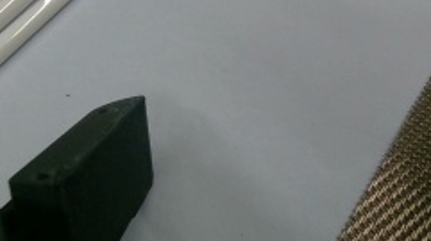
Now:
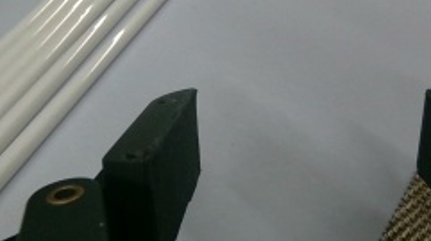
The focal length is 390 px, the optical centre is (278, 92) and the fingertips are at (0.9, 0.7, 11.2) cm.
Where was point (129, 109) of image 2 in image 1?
[57, 84]
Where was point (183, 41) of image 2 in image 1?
[127, 9]
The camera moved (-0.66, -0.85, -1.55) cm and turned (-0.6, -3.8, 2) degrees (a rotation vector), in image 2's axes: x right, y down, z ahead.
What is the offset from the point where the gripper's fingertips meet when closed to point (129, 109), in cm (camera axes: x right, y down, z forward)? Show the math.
Match in image 1: (57, 84)
Lens distortion: small
Corrected for the turn = (57, 84) rotated by (0.6, 3.8, -2) degrees = (90, 87)
Parallax in x = 90 - 129 = -39 px
Pixels from centre = 90 - 278 = -188 px
Depth = (focal length * move right - pixels from centre * move ahead) / parallax = (390 * (-0.66) - (-188) * (-1.55)) / (-39) = (-257.4 - 291.4) / (-39) = -548.8 / (-39) = 14.1 cm
Right of the camera = (x - centre x) * depth / focal length = (129 - 278) * 14.1 / 390 = -5.4 cm
Down from the camera = (y - centre y) * depth / focal length = (109 - 92) * 14.1 / 390 = 0.6 cm
From the fingertips = (right, down, depth) - fingertips = (-5.4, 0.6, 14.1) - (0.9, 0.7, 11.2) = (-6.3, -0.1, 2.9) cm
Between the fingers? no
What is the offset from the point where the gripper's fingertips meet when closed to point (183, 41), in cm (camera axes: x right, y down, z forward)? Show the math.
Match in image 1: (127, 9)
Lens distortion: small
Corrected for the turn = (127, 9) rotated by (0.6, 3.8, -2) degrees = (153, 11)
Parallax in x = 153 - 183 = -30 px
Pixels from centre = 153 - 278 = -125 px
Depth = (focal length * move right - pixels from centre * move ahead) / parallax = (390 * (-0.66) - (-125) * (-1.55)) / (-30) = (-257.4 - 193.75) / (-30) = -451.15 / (-30) = 15.0 cm
Right of the camera = (x - centre x) * depth / focal length = (183 - 278) * 15.0 / 390 = -3.7 cm
Down from the camera = (y - centre y) * depth / focal length = (41 - 92) * 15.0 / 390 = -2.0 cm
From the fingertips = (right, down, depth) - fingertips = (-3.7, -2.0, 15.0) - (0.9, 0.7, 11.2) = (-4.6, -2.7, 3.8) cm
Between the fingers? no
